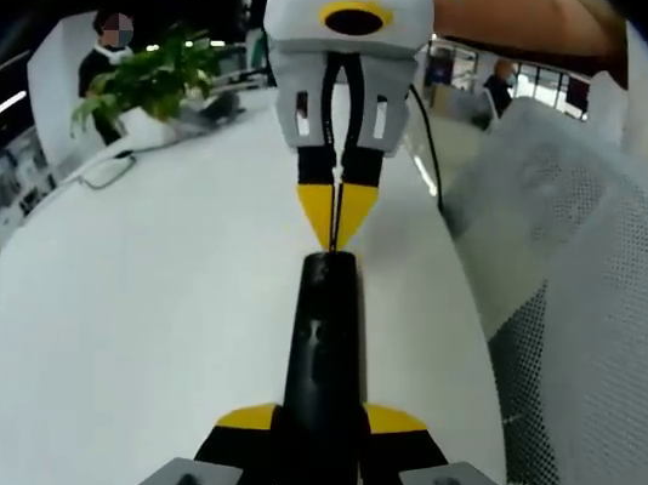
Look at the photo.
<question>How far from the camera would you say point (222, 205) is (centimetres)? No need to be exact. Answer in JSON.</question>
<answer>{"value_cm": 27}</answer>
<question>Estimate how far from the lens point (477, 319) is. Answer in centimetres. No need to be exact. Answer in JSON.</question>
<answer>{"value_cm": 15}</answer>
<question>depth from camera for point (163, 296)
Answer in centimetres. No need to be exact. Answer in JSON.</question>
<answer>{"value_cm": 18}</answer>
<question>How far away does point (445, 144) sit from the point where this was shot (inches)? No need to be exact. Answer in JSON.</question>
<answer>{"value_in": 100}</answer>
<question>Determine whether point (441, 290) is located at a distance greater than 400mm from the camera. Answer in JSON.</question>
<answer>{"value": false}</answer>
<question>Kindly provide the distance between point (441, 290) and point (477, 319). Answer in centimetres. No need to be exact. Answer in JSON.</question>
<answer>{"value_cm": 4}</answer>
